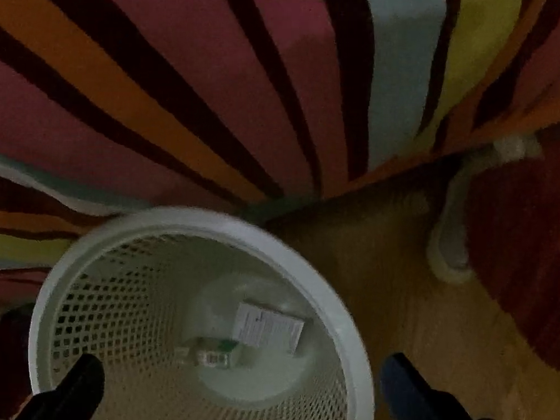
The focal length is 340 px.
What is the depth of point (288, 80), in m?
0.118
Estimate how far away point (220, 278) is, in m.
0.388
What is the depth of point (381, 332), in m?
0.391
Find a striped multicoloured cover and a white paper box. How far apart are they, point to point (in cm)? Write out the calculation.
Striped multicoloured cover: at (127, 63), depth ≈ 8.8 cm
White paper box: at (269, 328), depth ≈ 39.2 cm
Difference in the image plane ≈ 15.4 cm
Depth difference = 39.2 − 8.8 = 30.4 cm
Straight-line distance = √(difference in the image plane² + depth difference²) = √(15.4² + 30.4²) = 34.1 cm
